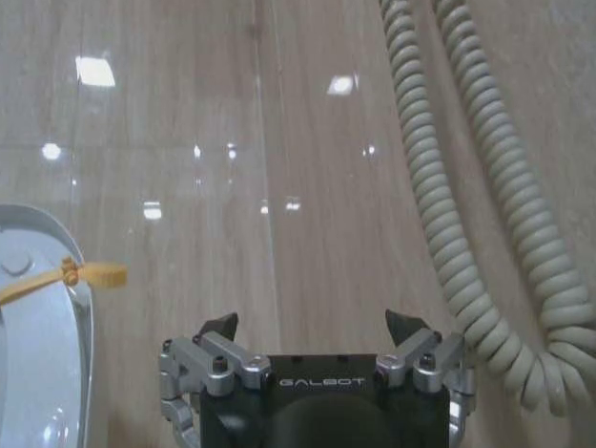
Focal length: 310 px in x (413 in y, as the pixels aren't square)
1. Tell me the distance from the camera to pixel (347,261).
I'd say 34.8 cm.
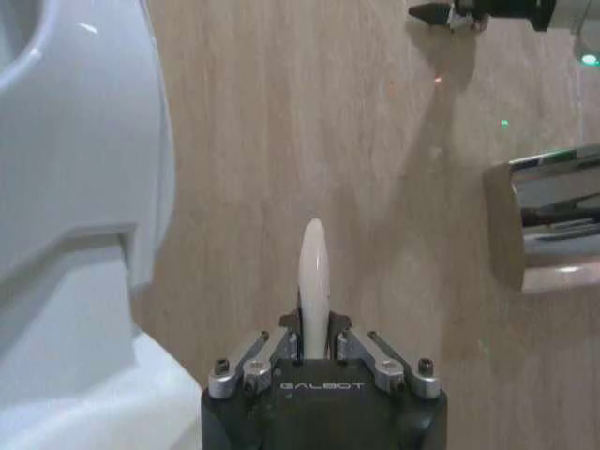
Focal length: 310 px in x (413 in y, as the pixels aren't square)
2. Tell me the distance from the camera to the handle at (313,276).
I'd say 19.0 cm.
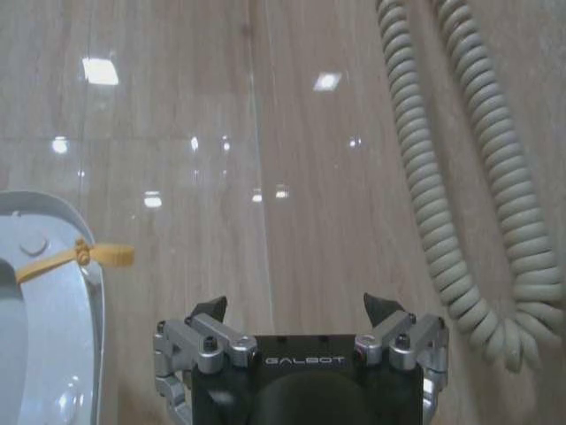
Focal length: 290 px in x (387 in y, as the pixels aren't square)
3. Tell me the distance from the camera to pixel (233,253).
I'd say 77.5 cm.
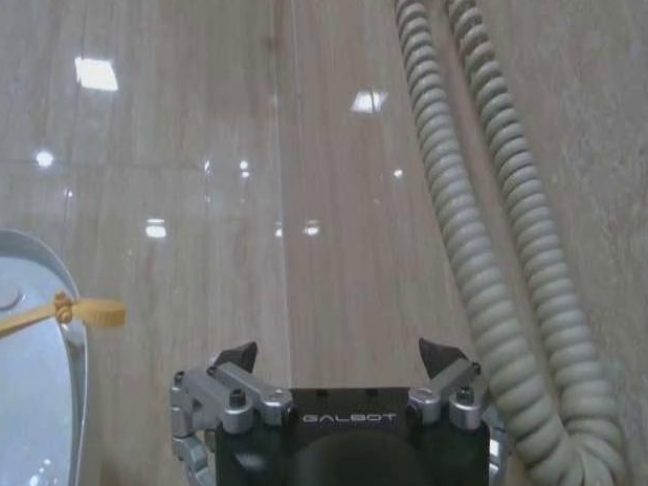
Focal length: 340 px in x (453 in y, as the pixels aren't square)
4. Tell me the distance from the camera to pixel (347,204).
I'd say 40.9 cm.
